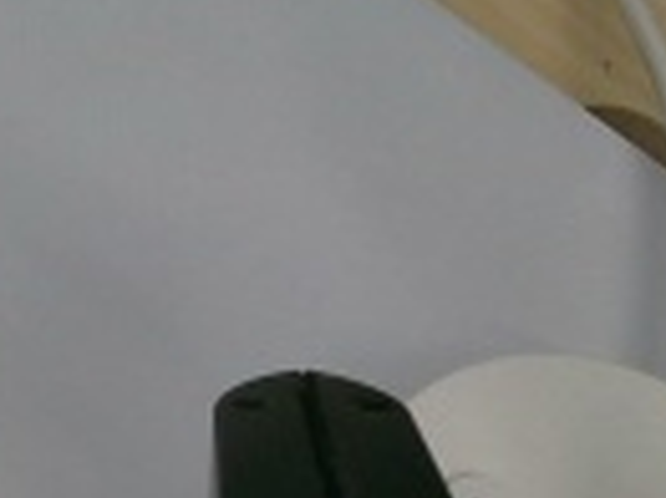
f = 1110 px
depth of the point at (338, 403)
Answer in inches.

About 4.3 in

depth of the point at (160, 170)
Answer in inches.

About 9.3 in

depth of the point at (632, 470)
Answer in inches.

About 7.8 in

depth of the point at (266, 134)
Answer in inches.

About 9.9 in

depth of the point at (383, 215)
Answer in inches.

About 9.8 in

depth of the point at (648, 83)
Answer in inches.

About 13.0 in

